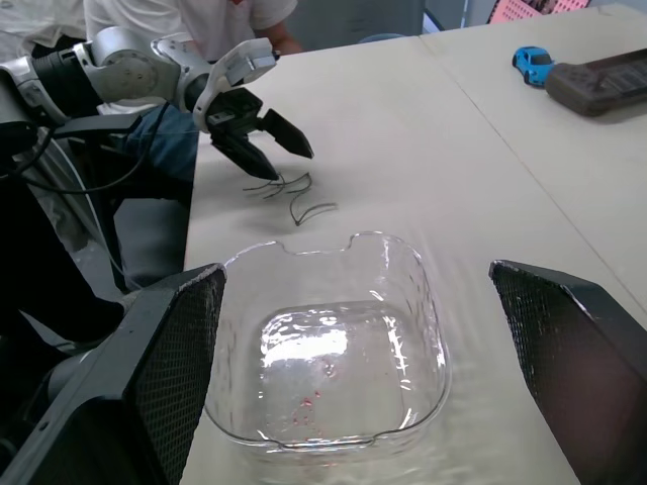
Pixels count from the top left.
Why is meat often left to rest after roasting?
Resting lets the juices settle back through the meat so fewer run out when it is cut.
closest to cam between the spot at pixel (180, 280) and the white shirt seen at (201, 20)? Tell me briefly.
Looks like the spot at pixel (180, 280).
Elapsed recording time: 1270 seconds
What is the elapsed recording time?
1270 seconds
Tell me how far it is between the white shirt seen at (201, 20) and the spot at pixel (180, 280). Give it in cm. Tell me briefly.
Around 98.7 centimeters.
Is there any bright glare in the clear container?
Yes, a bright reflection on its bottom
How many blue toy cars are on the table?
There is one blue toy car on the table.
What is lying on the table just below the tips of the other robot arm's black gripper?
Some thin, dark, tangled wire or string
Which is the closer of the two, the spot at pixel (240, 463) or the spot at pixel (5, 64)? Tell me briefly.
The nearer one is the spot at pixel (240, 463).
